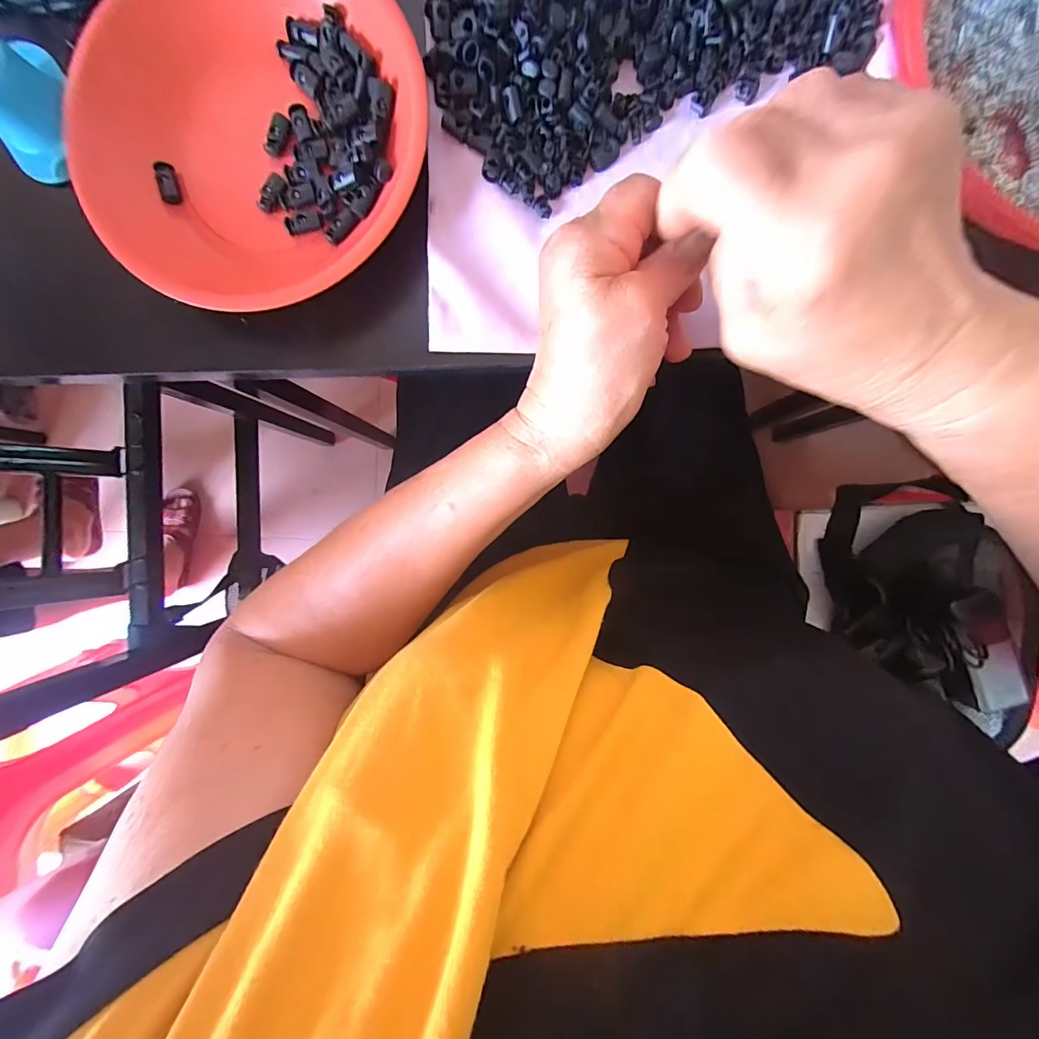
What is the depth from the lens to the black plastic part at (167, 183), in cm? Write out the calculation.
Edges: (161, 161), (175, 206)
True span parallel to the image plane ≈ 2.7 cm
Span in pixels = √((175 - 161)² + (206 - 161)²) = 47 px
Focal length ≈ 440 px
Depth = focal length × true span / span in pixels = 440 × 2.7 / 47 = 25.3 cm
